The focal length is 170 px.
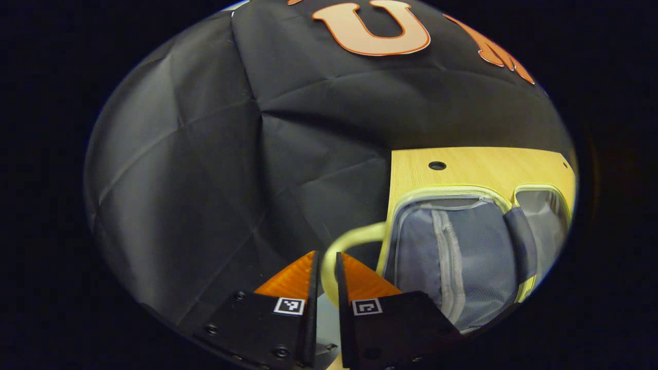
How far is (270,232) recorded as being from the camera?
0.52 meters

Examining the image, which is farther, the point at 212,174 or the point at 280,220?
the point at 280,220

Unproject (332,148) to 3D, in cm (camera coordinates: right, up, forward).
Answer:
(1.4, 16.7, 58.6)

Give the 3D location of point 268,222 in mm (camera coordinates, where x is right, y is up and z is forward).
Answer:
(-203, -130, 518)

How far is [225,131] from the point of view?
36.3cm

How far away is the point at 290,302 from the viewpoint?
0.06m

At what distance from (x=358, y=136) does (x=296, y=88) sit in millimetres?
285

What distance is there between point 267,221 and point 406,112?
1.990 ft

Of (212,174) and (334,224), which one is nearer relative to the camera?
(212,174)

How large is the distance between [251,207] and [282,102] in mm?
407

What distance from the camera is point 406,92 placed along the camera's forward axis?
1.210 ft

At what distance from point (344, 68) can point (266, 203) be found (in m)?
0.55

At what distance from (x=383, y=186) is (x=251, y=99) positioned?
618 mm

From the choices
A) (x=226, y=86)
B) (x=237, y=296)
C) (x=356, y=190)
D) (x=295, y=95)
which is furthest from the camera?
(x=356, y=190)

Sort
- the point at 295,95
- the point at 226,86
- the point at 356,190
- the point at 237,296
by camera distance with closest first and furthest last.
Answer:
the point at 237,296 < the point at 226,86 < the point at 295,95 < the point at 356,190

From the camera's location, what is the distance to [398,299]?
0.06m

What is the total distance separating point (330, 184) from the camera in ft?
2.11

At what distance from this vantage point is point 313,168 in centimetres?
61.4

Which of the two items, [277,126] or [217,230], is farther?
[277,126]

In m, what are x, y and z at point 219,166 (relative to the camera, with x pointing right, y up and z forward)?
(-0.288, 0.066, 0.360)

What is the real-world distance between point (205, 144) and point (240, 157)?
123 millimetres

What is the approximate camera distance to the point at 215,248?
33.7cm

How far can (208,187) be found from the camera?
1.100ft
